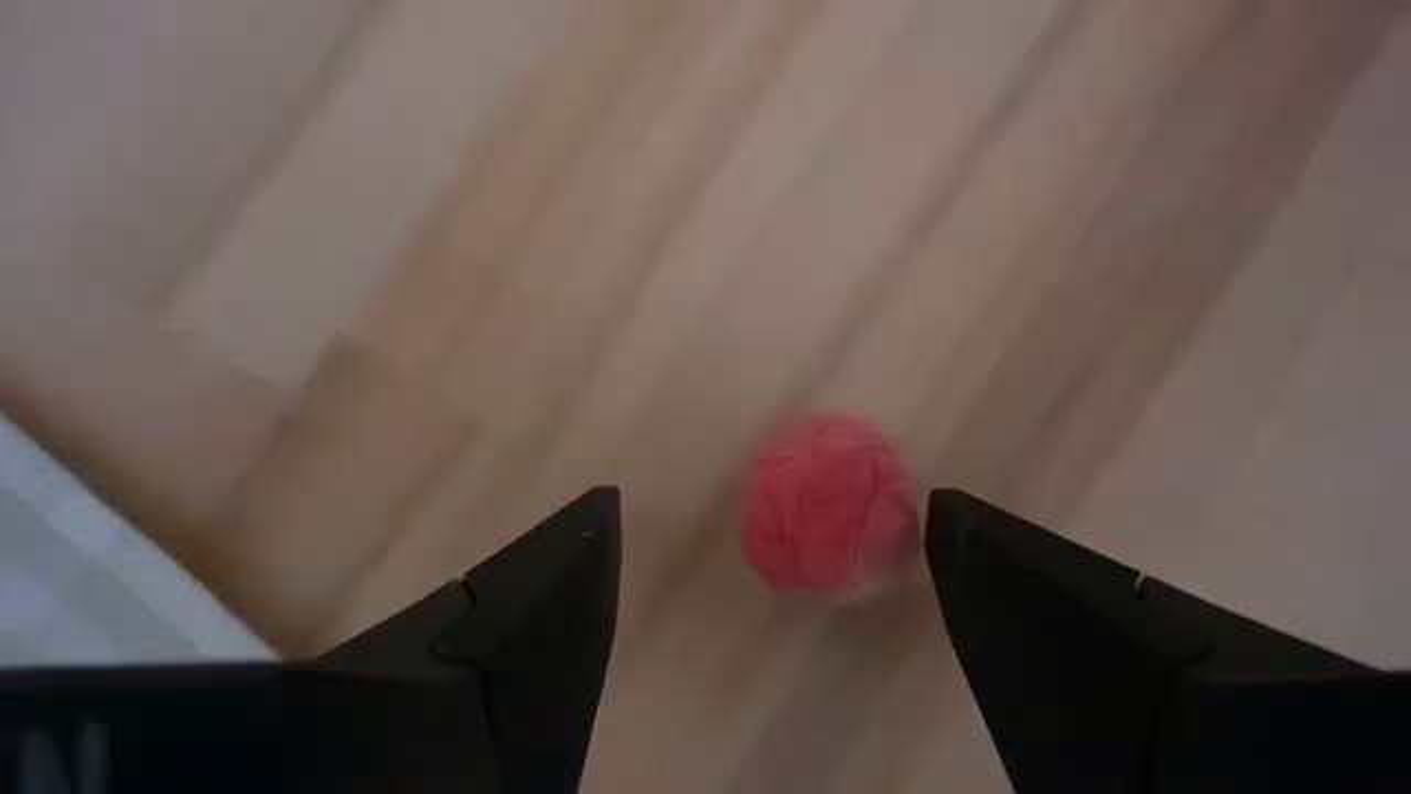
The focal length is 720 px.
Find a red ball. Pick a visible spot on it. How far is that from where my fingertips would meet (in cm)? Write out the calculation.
Where the fingertips would meet: pixel (776, 529), depth ≈ 11.0 cm
Red ball: pixel (827, 508), depth ≈ 10.2 cm
Ahead = object depth − fingertip depth = 10.2 − 11.0 = -0.8 cm
Right of the fingertips ≈ 0.7 cm
Down from the fingertips ≈ -0.4 cm
Distance = √(ahead² + right² + down²) = √((-0.8)² + 0.7² + (-0.4)²) = 1.1 cm
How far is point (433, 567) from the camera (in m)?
0.115
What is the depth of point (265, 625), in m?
0.113
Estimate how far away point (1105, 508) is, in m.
0.126
